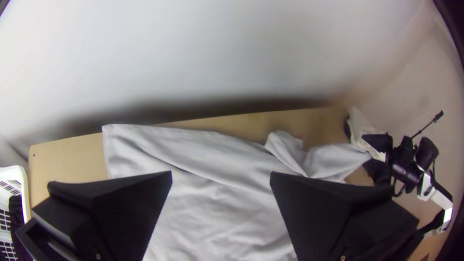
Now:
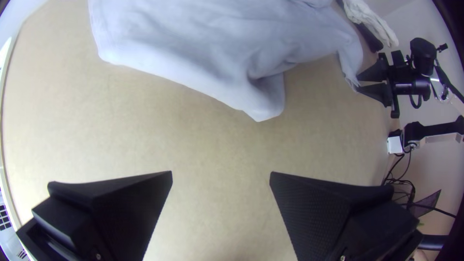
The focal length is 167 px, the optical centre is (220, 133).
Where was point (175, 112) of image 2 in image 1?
out of view
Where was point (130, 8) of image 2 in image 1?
[170, 237]
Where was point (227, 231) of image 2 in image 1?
out of view
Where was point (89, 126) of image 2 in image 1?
out of view
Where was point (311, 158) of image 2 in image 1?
out of view
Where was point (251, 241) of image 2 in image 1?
out of view
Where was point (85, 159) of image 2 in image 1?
out of view
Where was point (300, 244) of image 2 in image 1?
on the gripper
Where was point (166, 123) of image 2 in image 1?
out of view
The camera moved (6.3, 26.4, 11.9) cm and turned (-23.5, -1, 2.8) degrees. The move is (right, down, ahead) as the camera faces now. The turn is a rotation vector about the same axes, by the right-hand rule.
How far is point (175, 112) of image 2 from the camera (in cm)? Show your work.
In image 1: out of view, so can't triangulate
Estimated depth ≈ 17.6 cm
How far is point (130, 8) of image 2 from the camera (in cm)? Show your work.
In image 1: (170, 237)
Lens distortion: too large to triangulate
Estimated depth ≈ 17.2 cm
